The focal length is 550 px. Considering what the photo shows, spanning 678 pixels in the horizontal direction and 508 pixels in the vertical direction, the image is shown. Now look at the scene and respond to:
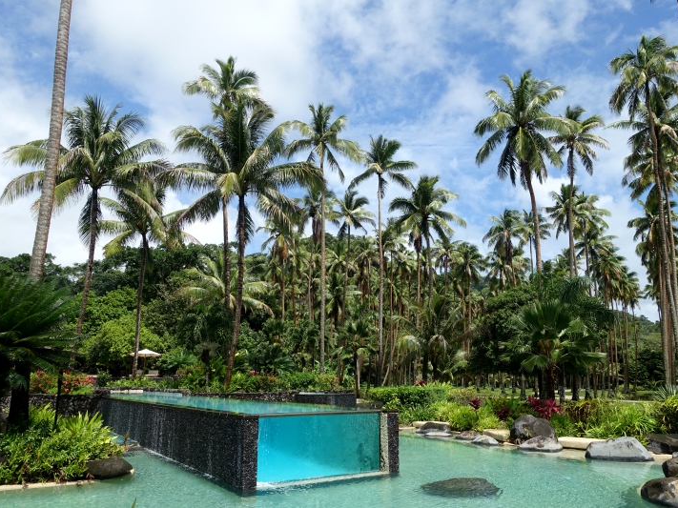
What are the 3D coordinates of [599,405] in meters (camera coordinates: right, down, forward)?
(8.09, 4.71, 16.92)

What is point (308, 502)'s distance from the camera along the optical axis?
30.0ft

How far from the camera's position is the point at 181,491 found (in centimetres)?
992

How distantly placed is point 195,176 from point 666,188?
23.5 m

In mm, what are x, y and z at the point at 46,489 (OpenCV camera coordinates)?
(-5175, 4164, 9739)

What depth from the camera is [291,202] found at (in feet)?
80.6

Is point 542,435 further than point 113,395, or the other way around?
point 113,395

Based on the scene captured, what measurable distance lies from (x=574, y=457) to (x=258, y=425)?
347 inches

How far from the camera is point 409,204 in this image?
37.4 meters

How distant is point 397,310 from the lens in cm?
6330

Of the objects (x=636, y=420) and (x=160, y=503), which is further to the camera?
(x=636, y=420)

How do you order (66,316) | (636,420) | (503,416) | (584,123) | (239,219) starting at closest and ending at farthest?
(66,316) → (636,420) → (503,416) → (239,219) → (584,123)

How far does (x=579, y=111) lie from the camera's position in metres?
33.9

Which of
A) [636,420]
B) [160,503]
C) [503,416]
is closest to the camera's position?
[160,503]

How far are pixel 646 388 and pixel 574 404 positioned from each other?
49.6 m

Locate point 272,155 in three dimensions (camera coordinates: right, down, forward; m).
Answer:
(-2.97, -4.38, 24.44)

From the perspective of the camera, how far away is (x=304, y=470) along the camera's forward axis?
36.3 ft

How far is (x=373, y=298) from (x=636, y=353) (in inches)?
972

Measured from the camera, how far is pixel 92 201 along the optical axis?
79.6 feet

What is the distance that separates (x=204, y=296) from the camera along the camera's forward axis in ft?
116

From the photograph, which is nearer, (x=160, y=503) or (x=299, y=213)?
(x=160, y=503)

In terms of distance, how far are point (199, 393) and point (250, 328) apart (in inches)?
827

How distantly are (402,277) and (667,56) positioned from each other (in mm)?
40878
